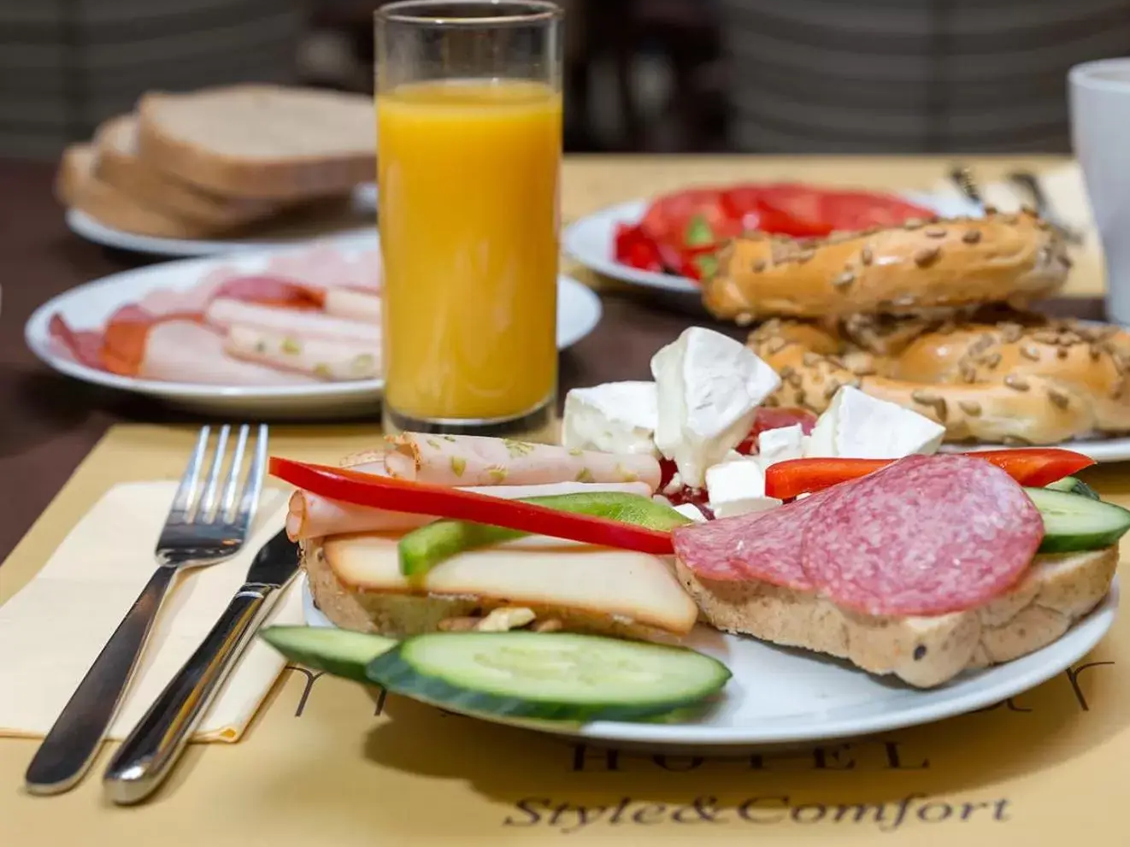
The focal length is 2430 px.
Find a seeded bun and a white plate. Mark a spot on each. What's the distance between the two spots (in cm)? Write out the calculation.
Seeded bun: pixel (981, 373), depth ≈ 80.6 cm
White plate: pixel (818, 693), depth ≈ 61.9 cm
Difference across the image ≈ 10.3 cm
Depth difference = 80.6 - 61.9 = 18.7 cm
Distance = √(difference across the image² + depth difference²) = √(10.3² + 18.7²) = 21.3 cm
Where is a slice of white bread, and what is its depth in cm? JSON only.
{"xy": [914, 635], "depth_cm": 59.7}
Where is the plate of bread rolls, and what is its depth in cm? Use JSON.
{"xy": [972, 338], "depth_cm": 82.4}
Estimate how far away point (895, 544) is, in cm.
61.6
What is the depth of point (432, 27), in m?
0.776
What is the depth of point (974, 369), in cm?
80.9
